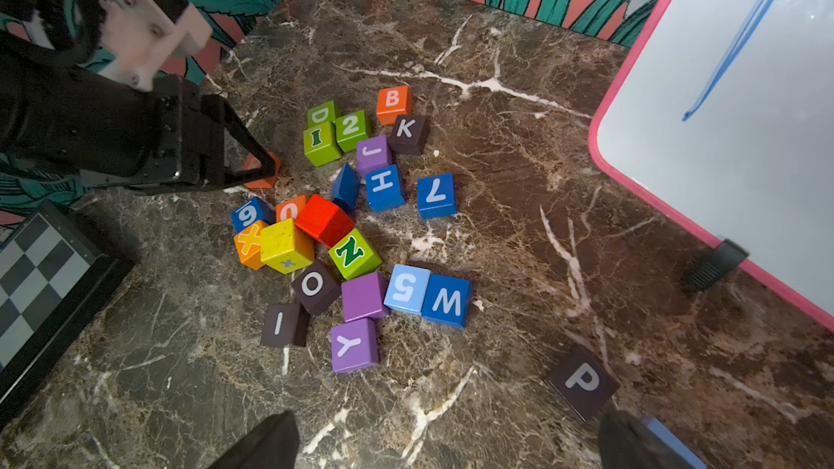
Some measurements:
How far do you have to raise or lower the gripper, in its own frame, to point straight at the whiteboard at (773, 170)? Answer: 5.2 centimetres up relative to the gripper axis.
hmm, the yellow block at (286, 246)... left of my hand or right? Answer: Going by the photo, left.
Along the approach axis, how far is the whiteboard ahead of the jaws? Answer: Approx. 9.7 centimetres.
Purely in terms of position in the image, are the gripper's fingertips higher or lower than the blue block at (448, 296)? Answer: In the image, the gripper's fingertips appear lower than the blue block at (448, 296).
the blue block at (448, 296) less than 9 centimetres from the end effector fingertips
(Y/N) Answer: N.
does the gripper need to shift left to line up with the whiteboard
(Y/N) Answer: N.
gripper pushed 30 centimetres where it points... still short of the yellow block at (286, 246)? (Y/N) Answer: N.
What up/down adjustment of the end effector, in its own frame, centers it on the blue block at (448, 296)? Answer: It's 3.6 centimetres down in the gripper's frame.
